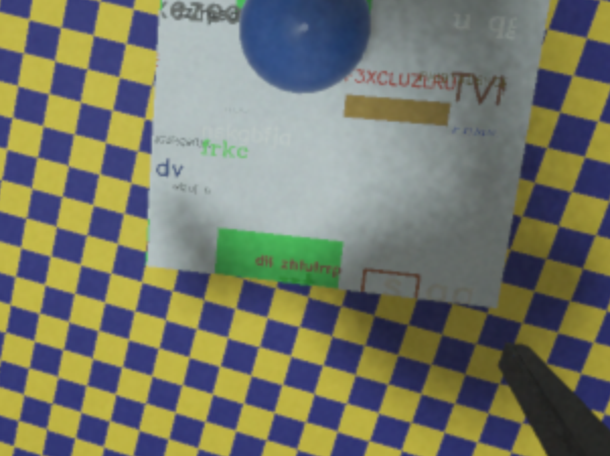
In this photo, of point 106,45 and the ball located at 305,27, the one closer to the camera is the ball located at 305,27.
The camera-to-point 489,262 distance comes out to 25.4 centimetres.
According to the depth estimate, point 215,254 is 25.1 centimetres from the camera.
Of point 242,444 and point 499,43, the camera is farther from point 242,444.
